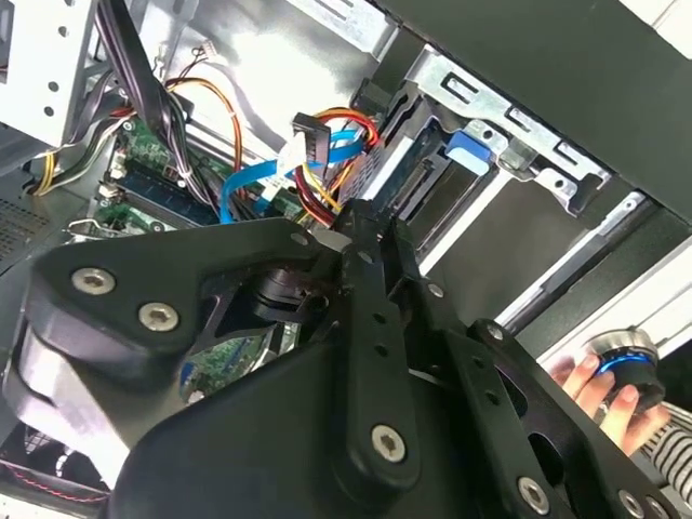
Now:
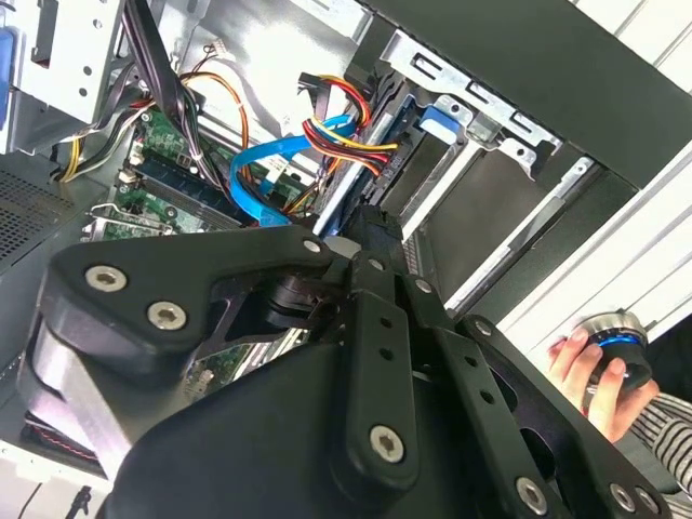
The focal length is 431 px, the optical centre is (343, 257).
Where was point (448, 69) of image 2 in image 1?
[485, 92]
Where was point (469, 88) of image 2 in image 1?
[509, 114]
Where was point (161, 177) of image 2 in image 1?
[146, 192]
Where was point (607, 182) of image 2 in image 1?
[660, 220]
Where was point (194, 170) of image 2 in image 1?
[181, 184]
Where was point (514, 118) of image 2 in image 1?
[558, 148]
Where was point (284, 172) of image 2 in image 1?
[282, 188]
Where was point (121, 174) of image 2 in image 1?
[102, 188]
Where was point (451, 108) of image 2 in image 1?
[483, 134]
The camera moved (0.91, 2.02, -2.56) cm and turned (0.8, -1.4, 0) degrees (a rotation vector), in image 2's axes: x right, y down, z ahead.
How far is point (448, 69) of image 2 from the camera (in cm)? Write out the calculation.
Match in image 1: (485, 92)
Lens distortion: small
Without the rotation = (485, 92) rotated by (-0.8, 1.4, 0) degrees = (496, 98)
Parallax in x = 496 - 448 = 48 px
Pixels from centre = 496 - 343 = 153 px
Depth = (focal length * move right - pixels from centre * move ahead) / parallax = (431 * 0.91 - 153 * (-2.56)) / 48 = (392.21 - (-391.68)) / 48 = 783.89 / 48 = 16.3 cm
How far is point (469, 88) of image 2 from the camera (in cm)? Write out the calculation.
Match in image 1: (509, 114)
Lens distortion: small
Without the rotation = (509, 114) rotated by (-0.8, 1.4, 0) degrees = (520, 119)
Parallax in x = 520 - 469 = 51 px
Pixels from centre = 520 - 343 = 177 px
Depth = (focal length * move right - pixels from centre * move ahead) / parallax = (431 * 0.91 - 177 * (-2.56)) / 51 = (392.21 - (-453.12)) / 51 = 845.33 / 51 = 16.6 cm
